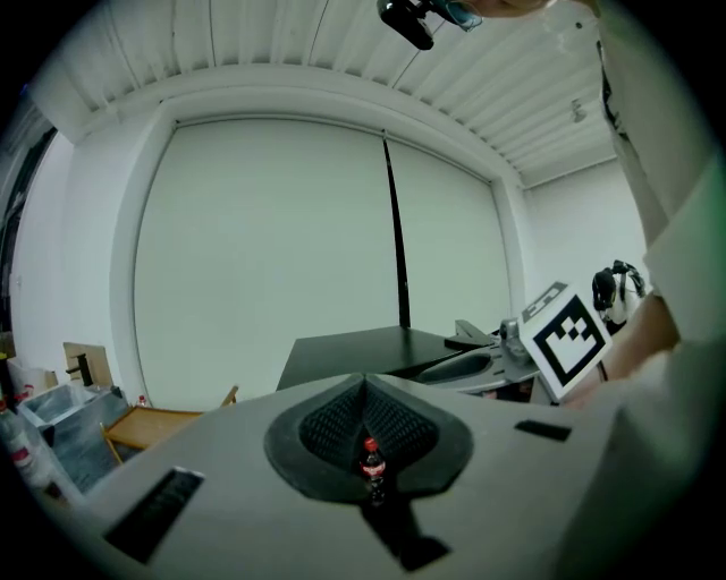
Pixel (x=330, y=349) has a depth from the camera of 406 mm.
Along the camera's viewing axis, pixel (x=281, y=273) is 915 mm out.
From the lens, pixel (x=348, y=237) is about 1087 mm away.
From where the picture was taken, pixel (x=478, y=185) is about 1789 mm away.
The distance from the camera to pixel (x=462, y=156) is 1545 mm.
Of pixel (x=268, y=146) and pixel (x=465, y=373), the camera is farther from pixel (x=268, y=146).
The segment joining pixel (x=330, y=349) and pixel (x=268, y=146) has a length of 1374 mm.
